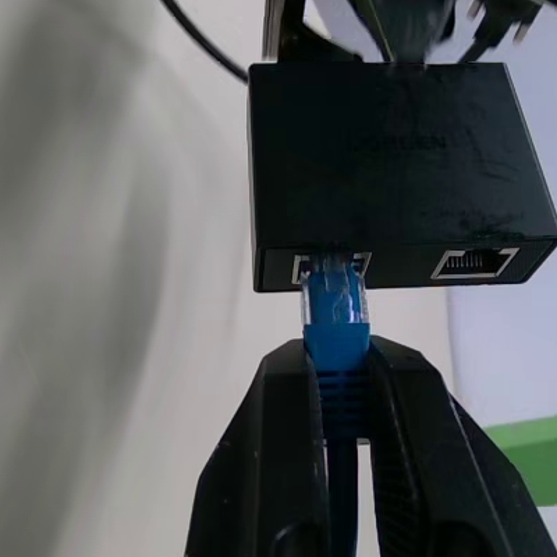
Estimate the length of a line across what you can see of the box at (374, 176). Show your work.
True span: about 6.0 cm
Opposite edges: (252, 179), (542, 172)
Span in the image = sqrt((542 - 252)^2 + (179 - 172)^2) = 290 px
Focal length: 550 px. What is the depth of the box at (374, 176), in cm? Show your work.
Distance = focal length * true span / span in the image = 550 * 6.0 / 290 = 11.4 cm
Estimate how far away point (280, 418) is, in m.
0.070
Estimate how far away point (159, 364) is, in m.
0.217
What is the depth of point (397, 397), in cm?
7.4
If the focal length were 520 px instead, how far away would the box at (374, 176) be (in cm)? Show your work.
Distance = focal length * true span / span in the image = 520 * 6.0 / 290 = 10.8 cm
